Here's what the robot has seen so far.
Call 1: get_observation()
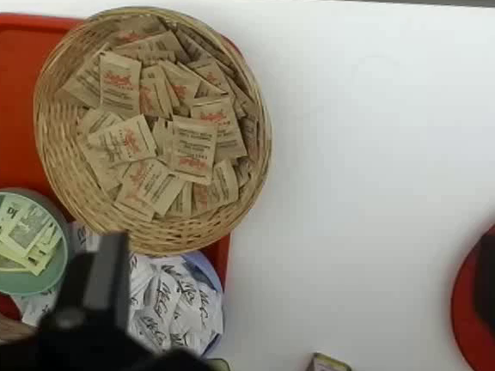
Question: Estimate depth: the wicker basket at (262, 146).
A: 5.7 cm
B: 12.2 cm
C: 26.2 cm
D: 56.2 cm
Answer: D

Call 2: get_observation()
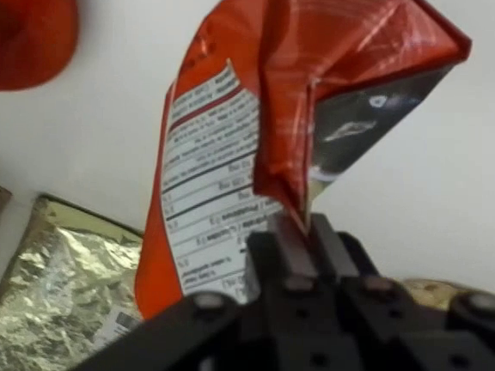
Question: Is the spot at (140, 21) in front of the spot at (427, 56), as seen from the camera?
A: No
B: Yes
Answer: A

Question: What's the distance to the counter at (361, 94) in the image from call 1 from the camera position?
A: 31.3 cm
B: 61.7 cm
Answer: B

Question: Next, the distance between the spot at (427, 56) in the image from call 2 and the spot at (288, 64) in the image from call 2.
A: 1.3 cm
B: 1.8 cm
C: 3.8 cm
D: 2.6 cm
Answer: C

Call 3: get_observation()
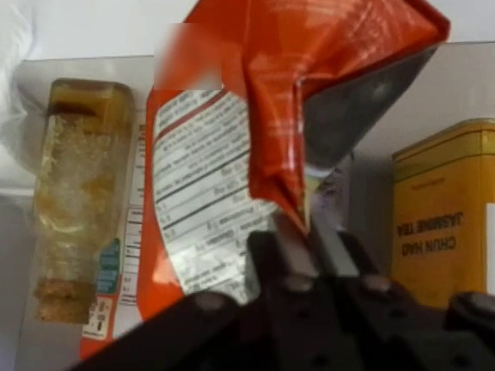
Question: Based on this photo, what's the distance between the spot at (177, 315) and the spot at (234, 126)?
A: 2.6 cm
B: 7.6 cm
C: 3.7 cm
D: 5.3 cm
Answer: B

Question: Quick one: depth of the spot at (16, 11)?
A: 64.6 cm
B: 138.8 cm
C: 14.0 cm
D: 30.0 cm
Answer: D

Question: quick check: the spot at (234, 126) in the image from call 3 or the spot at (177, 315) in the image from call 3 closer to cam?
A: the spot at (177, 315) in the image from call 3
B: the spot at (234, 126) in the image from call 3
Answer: A

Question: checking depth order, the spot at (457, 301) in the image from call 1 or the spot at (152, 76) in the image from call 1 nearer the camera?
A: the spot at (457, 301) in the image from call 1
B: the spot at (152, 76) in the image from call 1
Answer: B

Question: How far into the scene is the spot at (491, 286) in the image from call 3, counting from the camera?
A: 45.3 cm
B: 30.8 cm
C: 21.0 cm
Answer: B

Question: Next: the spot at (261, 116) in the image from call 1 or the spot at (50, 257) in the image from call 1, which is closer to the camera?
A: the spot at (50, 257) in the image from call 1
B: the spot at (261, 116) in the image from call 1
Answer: B

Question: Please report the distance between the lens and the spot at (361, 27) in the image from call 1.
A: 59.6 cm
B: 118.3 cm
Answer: A

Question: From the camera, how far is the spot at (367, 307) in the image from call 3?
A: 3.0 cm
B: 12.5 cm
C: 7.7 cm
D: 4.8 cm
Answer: B

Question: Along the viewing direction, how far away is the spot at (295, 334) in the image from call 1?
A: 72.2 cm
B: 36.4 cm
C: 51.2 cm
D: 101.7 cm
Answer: A

